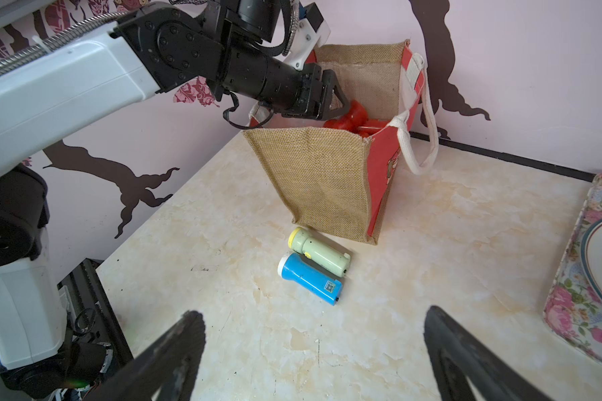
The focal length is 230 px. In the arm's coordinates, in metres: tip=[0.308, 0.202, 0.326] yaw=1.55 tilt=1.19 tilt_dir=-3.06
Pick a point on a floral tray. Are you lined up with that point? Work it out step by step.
Floral tray: pixel (578, 317)
Spot straight below the gripper: (368, 382)
Gap right in the image ~ 0.288 m
Gap up in the image ~ 0.063 m
Image right, in the arm's axes = (cos(yaw), sin(yaw)) = (cos(1.55), sin(1.55)) = (0.021, 1.000)
Image up, in the arm's axes = (-sin(yaw), cos(yaw)) = (-1.000, 0.021)
Move = gap right * image right + gap up * image up = 0.288 * (0.021, 1.000) + 0.063 * (-1.000, 0.021) = (-0.057, 0.289) m
New position = tip + move = (0.308, 0.202) + (-0.057, 0.289) = (0.251, 0.491) m
Length of the move = sqrt((-0.057)**2 + 0.289**2) = 0.295 m
Lined up (within 0.02 m)? 0.295 >= 0.02, so no
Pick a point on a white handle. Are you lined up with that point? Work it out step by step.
White handle: pixel (399, 122)
Spot straight below the gripper: (368, 382)
Gap right in the image ~ 0.084 m
Gap up in the image ~ 0.208 m
Image right, in the arm's axes = (cos(yaw), sin(yaw)) = (cos(1.55), sin(1.55)) = (0.021, 1.000)
Image up, in the arm's axes = (-sin(yaw), cos(yaw)) = (-1.000, 0.021)
Move = gap right * image right + gap up * image up = 0.084 * (0.021, 1.000) + 0.208 * (-1.000, 0.021) = (-0.206, 0.088) m
New position = tip + move = (0.308, 0.202) + (-0.206, 0.088) = (0.102, 0.290) m
Length of the move = sqrt((-0.206)**2 + 0.088**2) = 0.224 m
Lined up (within 0.02 m)? 0.224 >= 0.02, so no
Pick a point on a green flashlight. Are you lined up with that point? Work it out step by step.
Green flashlight: pixel (303, 242)
Spot straight below the gripper: (368, 382)
Gap right in the image ~ -0.091 m
Gap up in the image ~ 0.194 m
Image right, in the arm's axes = (cos(yaw), sin(yaw)) = (cos(1.55), sin(1.55)) = (0.021, 1.000)
Image up, in the arm's axes = (-sin(yaw), cos(yaw)) = (-1.000, 0.021)
Move = gap right * image right + gap up * image up = -0.091 * (0.021, 1.000) + 0.194 * (-1.000, 0.021) = (-0.196, -0.087) m
New position = tip + move = (0.308, 0.202) + (-0.196, -0.087) = (0.112, 0.115) m
Length of the move = sqrt((-0.196)**2 + (-0.087)**2) = 0.214 m
Lined up (within 0.02 m)? 0.214 >= 0.02, so no
